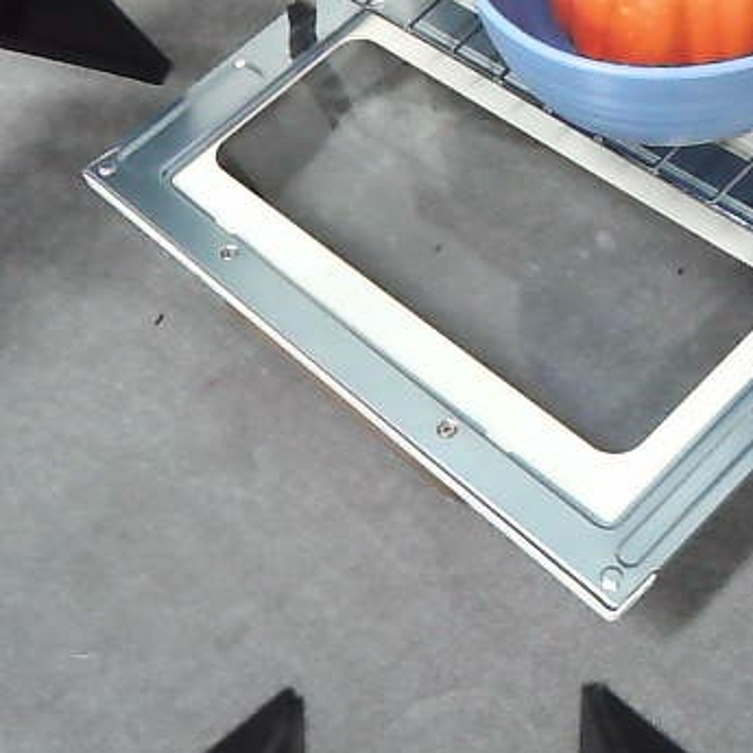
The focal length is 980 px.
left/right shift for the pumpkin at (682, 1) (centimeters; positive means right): 6.9
